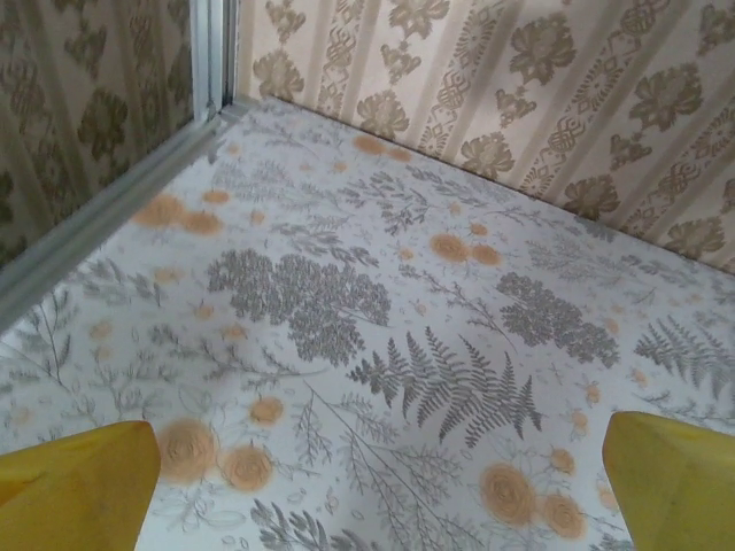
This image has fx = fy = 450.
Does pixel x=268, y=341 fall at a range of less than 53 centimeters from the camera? Yes.
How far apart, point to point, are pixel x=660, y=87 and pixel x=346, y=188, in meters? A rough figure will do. It comes to 0.35 meters.
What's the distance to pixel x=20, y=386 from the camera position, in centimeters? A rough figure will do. Looks like 27 centimeters.
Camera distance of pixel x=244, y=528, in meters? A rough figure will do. It's roughly 0.25 meters from the lens.
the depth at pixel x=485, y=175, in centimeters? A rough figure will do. 58 centimeters or so.
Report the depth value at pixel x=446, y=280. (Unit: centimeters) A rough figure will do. About 43 centimeters.
